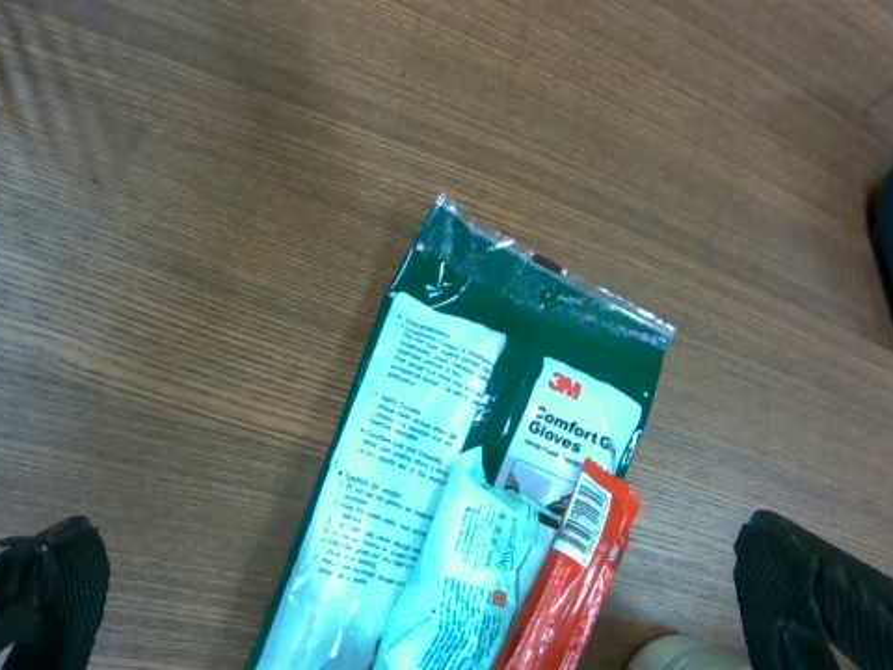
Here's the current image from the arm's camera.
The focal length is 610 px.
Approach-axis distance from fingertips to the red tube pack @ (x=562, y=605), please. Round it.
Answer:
8 centimetres
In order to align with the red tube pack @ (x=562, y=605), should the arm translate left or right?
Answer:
Right
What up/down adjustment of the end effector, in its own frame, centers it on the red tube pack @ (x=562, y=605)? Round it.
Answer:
11 centimetres down
